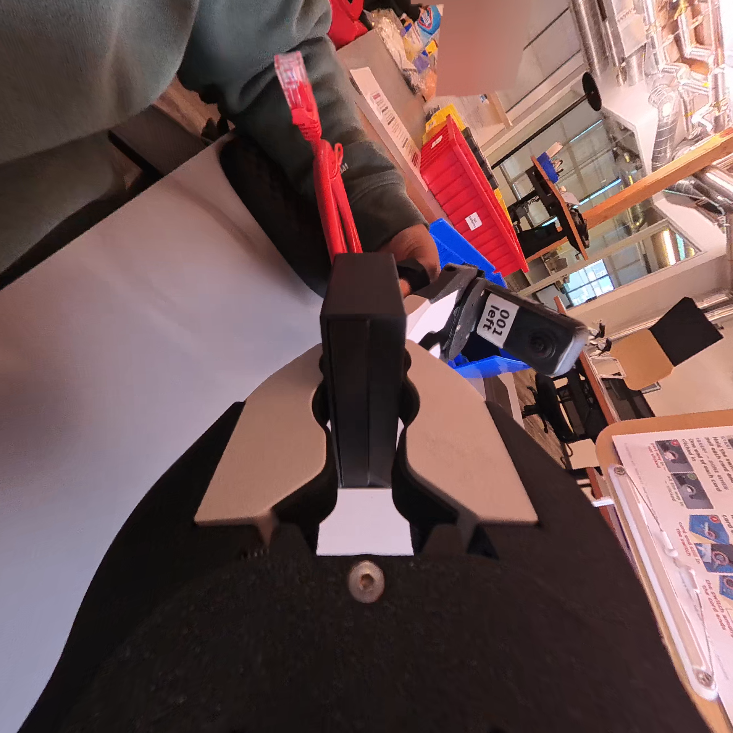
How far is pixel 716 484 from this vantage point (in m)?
0.357

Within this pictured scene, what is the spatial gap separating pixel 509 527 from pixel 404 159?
820 mm

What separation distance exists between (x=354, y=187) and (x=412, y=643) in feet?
1.000

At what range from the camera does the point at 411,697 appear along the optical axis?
3.9 centimetres

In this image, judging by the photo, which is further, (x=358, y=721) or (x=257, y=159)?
(x=257, y=159)

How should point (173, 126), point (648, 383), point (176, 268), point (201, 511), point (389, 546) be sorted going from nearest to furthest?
1. point (201, 511)
2. point (176, 268)
3. point (389, 546)
4. point (173, 126)
5. point (648, 383)

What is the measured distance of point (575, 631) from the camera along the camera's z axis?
0.146ft

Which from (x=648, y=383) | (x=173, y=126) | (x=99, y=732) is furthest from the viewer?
(x=648, y=383)

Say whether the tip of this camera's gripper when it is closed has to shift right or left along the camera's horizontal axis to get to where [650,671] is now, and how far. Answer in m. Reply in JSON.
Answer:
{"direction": "right", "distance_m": 0.041}

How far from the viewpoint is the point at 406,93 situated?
106.1cm

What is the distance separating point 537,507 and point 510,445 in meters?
0.017

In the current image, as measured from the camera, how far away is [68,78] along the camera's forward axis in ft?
0.458

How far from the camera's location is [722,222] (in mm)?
3824

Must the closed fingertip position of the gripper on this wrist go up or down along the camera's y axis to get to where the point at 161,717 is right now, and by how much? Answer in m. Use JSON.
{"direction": "down", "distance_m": 0.051}

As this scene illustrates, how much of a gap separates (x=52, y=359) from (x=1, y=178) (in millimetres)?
83

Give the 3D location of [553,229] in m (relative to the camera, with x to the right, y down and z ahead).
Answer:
(1.979, -1.450, 3.249)

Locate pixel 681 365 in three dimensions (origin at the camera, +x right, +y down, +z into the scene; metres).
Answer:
(4.029, -0.007, 3.932)

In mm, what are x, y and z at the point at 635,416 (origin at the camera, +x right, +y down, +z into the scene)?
(2067, 386, 2367)

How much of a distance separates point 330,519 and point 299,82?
0.859 feet

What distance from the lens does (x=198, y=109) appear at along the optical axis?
1255 millimetres

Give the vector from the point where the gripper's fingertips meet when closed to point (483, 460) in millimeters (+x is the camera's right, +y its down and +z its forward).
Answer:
(29, 31, -69)

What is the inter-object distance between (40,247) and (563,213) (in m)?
3.676

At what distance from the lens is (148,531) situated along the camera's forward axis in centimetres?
6.0

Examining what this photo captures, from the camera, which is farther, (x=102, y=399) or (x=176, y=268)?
(x=176, y=268)

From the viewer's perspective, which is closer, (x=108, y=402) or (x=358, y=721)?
(x=358, y=721)

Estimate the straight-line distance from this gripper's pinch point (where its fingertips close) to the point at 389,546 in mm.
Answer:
207

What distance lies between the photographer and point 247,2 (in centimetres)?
20.5
